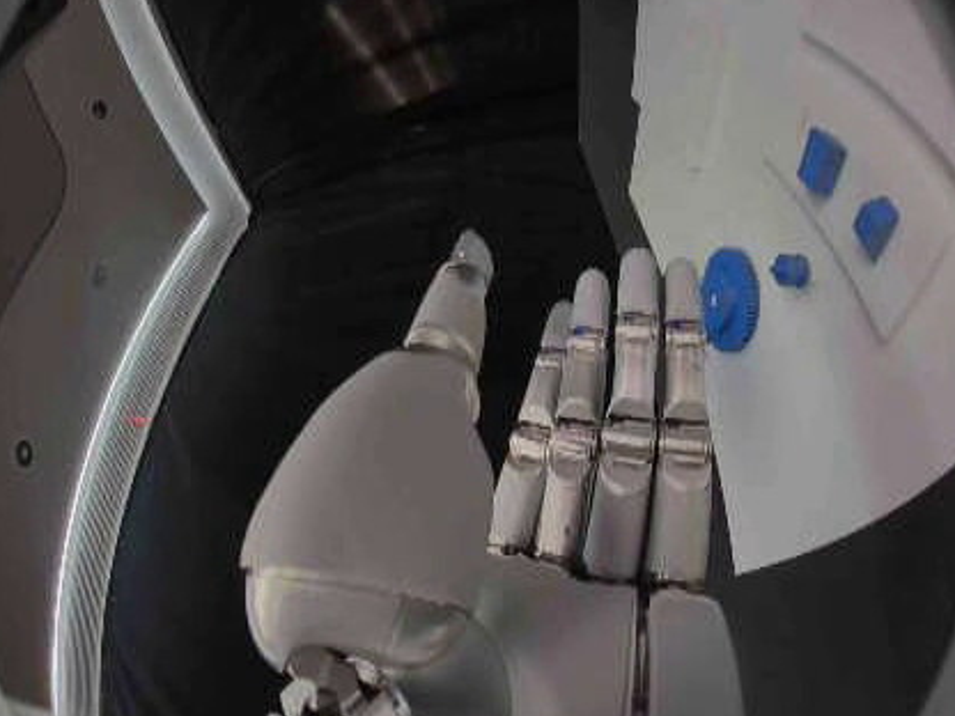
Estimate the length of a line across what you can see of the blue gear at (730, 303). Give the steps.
Actual size ≈ 5.8 cm
Opposite edges: (730, 248), (730, 352)
Apparent size = 352 − 248 = 104 px
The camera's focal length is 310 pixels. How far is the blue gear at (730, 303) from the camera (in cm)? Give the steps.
Distance from the camera = focal length × actual size / apparent size = 310 × 5.8 / 104 = 17.3 cm
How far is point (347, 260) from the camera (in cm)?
115.1
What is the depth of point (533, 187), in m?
1.107
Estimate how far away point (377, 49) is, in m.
1.014
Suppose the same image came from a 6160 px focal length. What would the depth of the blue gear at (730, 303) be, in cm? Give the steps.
Distance from the camera = focal length × actual size / apparent size = 6160 × 5.8 / 104 = 343.5 cm
